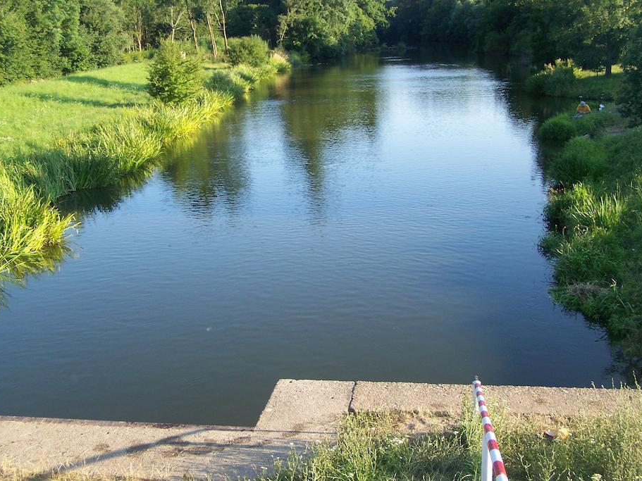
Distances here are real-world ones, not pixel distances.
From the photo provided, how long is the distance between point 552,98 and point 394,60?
118 feet

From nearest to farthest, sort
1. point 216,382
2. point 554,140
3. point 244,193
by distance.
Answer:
point 216,382 < point 244,193 < point 554,140

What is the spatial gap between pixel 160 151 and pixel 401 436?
60.1ft

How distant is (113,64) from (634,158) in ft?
156

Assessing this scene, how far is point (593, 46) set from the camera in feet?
103

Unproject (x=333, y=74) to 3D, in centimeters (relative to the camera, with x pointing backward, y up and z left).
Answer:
(-5044, 1290, -98)

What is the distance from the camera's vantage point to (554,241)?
38.2ft

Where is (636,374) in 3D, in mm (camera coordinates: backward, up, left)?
(-7584, -1559, -3668)

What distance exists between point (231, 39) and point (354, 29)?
22385 mm

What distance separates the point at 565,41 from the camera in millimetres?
33110

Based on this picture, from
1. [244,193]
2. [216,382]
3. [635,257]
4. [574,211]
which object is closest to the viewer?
[216,382]

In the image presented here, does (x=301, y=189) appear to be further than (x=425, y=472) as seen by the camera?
Yes

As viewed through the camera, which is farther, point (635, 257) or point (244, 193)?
point (244, 193)

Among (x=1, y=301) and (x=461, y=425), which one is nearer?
(x=461, y=425)

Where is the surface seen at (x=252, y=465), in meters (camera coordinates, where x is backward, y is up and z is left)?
(-5.11, -1.77, 0.54)

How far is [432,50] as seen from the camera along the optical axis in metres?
78.9

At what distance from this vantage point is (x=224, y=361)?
27.6 feet

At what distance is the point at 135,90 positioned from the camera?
32.4 meters

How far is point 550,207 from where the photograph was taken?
13.3 m

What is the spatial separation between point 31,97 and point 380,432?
2791cm

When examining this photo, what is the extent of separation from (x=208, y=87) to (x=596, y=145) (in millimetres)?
22822

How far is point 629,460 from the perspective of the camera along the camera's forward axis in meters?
4.21

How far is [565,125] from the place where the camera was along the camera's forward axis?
20.6 m
